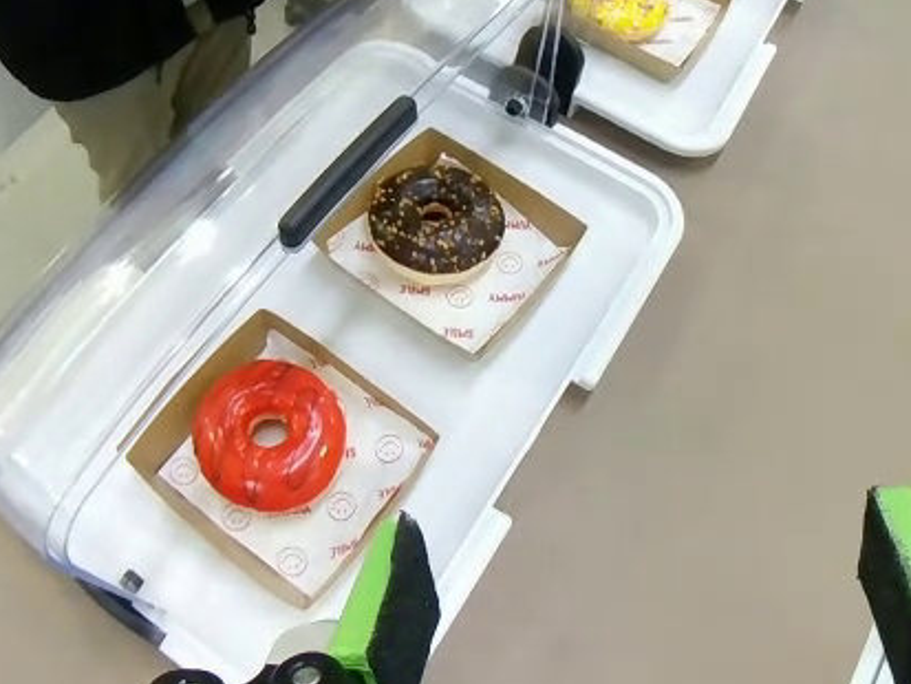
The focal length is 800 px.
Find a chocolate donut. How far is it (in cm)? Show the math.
Position in the image: (435, 217)
Edge pixels: (370, 234), (503, 212)
Apparent size = √((503 − 370)² + (234 − 212)²) = 135 px
Physical size ≈ 9.2 cm
Depth = focal length × physical size ÷ apparent size = 800 × 9.2 ÷ 135 = 54.5 cm
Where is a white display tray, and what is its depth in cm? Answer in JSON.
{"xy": [490, 404], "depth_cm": 50.2}
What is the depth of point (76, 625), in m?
0.379
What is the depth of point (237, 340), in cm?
46.5
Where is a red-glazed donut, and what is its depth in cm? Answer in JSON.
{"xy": [283, 477], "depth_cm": 42.2}
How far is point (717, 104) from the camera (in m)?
0.676
